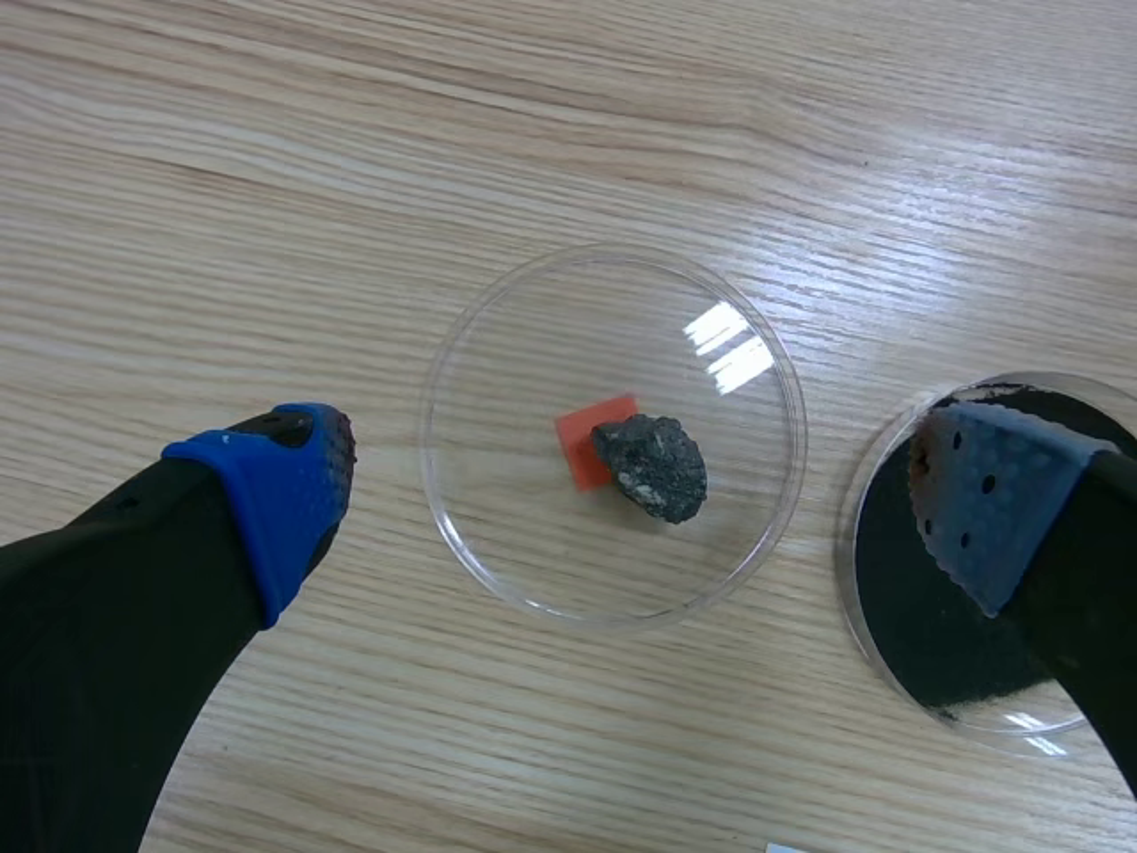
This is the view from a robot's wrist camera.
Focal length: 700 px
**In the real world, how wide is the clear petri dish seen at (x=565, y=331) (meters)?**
0.098 m

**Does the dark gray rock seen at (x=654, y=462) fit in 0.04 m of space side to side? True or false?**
true

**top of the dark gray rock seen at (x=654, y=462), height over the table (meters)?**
0.017 m

